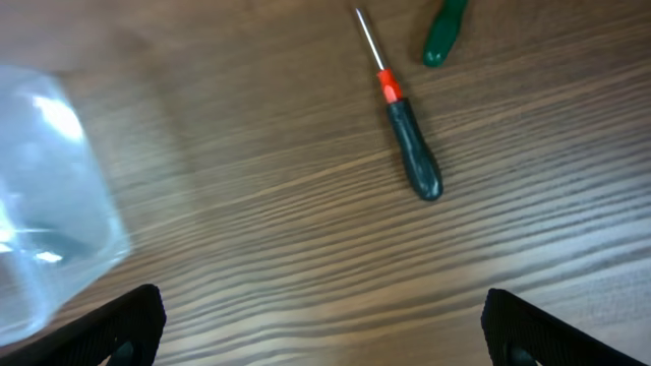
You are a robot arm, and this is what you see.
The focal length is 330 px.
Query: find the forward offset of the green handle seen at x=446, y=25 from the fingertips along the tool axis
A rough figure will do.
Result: 17 cm.
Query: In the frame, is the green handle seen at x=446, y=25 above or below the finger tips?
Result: Above.
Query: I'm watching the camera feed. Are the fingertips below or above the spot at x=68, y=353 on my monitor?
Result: Above.
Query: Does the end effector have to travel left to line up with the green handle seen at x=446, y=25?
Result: No
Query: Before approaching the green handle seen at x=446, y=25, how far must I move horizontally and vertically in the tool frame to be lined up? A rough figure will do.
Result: Right by 8 cm, up by 8 cm.
